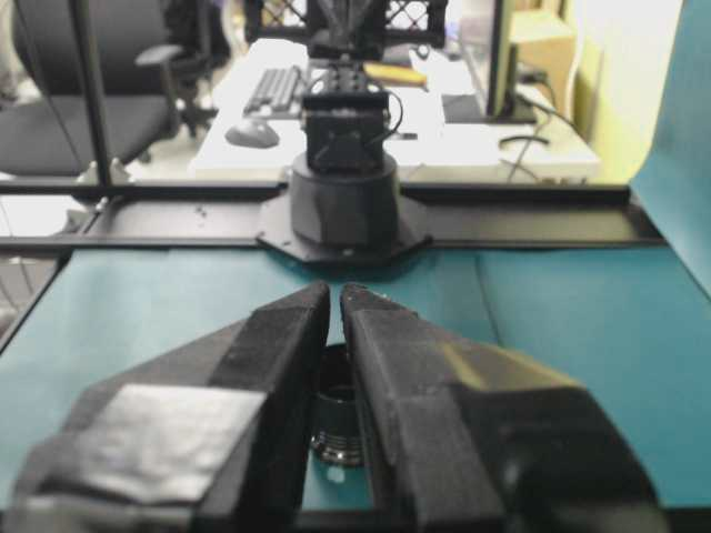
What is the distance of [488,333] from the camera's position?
0.66m

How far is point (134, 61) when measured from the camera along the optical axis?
2041mm

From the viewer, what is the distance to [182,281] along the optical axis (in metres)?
0.74

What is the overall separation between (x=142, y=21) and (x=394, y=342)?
86.11 inches

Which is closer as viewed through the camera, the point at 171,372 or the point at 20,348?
the point at 171,372

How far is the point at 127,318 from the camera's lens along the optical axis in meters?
0.68

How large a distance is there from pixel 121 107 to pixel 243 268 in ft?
4.88

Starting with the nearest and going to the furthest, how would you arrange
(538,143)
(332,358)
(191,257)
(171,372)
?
1. (171,372)
2. (332,358)
3. (191,257)
4. (538,143)

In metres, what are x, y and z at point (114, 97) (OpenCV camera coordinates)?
(-0.772, -0.615, 2.093)

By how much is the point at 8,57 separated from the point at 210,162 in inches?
72.30

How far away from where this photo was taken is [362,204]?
2.327ft

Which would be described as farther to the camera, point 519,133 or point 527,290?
point 519,133

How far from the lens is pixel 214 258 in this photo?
788mm

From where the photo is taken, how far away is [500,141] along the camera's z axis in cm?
118.6

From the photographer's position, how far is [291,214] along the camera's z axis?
0.77 meters

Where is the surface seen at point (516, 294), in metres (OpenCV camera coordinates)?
(0.152, -0.005, 0.724)

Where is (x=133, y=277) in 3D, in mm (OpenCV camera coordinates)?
(-254, -24, 747)

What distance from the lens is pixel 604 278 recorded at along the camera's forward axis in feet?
2.50

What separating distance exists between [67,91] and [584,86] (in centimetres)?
152.2

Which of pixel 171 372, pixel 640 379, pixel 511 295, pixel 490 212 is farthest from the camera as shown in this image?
pixel 490 212

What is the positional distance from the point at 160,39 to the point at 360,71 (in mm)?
1600

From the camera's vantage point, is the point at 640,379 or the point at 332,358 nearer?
the point at 332,358

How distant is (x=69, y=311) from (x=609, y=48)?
1611 millimetres
